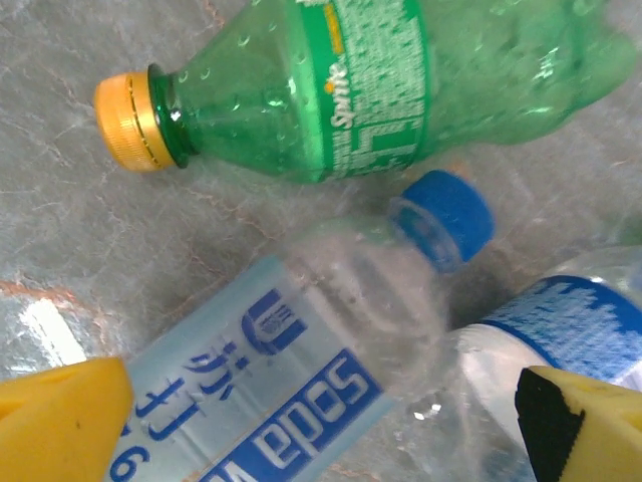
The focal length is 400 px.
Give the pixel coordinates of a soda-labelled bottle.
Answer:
(300, 362)

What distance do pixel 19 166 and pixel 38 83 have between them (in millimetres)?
30

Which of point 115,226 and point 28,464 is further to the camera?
point 115,226

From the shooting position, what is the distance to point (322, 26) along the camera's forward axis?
10.0 cm

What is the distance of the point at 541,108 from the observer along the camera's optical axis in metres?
0.118

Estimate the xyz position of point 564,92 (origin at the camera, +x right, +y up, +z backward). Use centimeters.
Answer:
(7.4, 4.4, -11.7)

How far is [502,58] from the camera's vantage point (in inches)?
4.31

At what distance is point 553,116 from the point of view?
121 mm

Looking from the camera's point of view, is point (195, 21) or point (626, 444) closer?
point (626, 444)

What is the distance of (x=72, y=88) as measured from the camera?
0.139 m

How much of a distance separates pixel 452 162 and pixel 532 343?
0.081 m

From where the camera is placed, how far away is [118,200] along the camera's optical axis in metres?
0.142

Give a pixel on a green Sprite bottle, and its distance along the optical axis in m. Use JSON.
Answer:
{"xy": [381, 90], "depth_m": 0.103}

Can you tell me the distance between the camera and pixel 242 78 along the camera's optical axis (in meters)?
0.106

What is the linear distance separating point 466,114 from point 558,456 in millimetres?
89

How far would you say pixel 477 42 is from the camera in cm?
10.7

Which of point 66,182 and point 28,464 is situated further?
point 66,182

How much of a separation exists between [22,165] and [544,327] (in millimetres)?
187

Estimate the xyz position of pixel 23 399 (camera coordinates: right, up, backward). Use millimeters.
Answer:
(-55, -30, -74)
